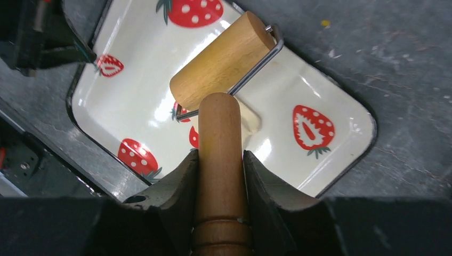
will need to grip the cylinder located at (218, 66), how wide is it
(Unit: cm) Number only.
3.6

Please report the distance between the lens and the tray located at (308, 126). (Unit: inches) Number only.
10.9

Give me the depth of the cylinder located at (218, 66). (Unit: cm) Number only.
17.6

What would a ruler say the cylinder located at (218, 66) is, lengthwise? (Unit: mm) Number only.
93

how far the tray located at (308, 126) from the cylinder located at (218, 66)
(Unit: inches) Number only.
6.0

